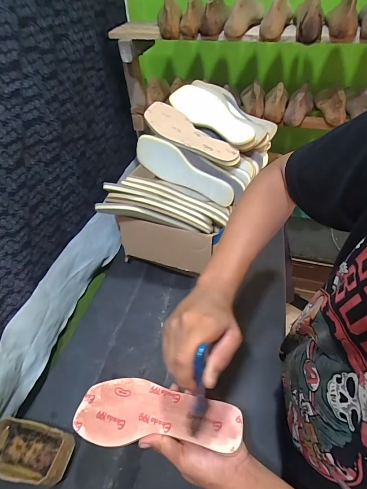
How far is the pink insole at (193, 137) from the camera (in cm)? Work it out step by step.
Edges: (146, 109), (235, 165)
Physical size: about 22.9 cm
Apparent size = sqrt((235 - 146)^2 + (165 - 109)^2) = 105 px
Focal length: about 270 px
Distance from the camera = focal length * physical size / apparent size = 270 * 22.9 / 105 = 58.9 cm
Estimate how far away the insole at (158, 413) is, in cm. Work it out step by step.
Edges: (76, 411), (243, 421)
Physical size: about 23.5 cm
Apparent size = sqrt((243 - 76)^2 + (421 - 411)^2) = 167 px
Distance from the camera = focal length * physical size / apparent size = 270 * 23.5 / 167 = 38.0 cm
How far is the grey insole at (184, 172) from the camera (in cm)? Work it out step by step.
Edges: (137, 140), (230, 205)
Physical size: about 25.5 cm
Apparent size = sqrt((230 - 137)^2 + (205 - 140)^2) = 113 px
Distance from the camera = focal length * physical size / apparent size = 270 * 25.5 / 113 = 60.9 cm
